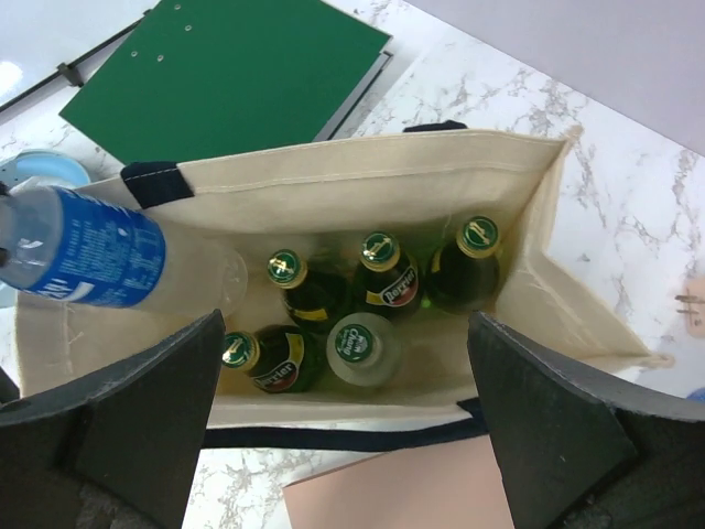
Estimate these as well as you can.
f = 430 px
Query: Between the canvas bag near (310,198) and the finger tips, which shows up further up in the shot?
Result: The canvas bag near (310,198) is further up in the shot.
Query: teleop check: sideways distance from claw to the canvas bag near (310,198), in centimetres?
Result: The lateral move that lines the hand up with the canvas bag near (310,198) is 2.4 cm to the left.
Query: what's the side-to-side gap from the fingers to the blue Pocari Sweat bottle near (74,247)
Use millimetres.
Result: Laterally, the blue Pocari Sweat bottle near (74,247) lies away from the gripper tips by 145 mm to the left.
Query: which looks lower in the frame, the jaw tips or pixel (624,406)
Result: Pixel (624,406) is lower in the frame.
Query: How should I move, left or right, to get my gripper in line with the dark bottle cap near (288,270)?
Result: Relative to the end effector, the dark bottle cap near (288,270) falls on the left.
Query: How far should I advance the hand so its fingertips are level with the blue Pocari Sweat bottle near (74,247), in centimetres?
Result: Along the gripper's pointing direction, the blue Pocari Sweat bottle near (74,247) lies ahead of the fingertips by 7.5 cm.
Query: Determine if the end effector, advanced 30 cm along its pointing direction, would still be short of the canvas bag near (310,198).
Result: no
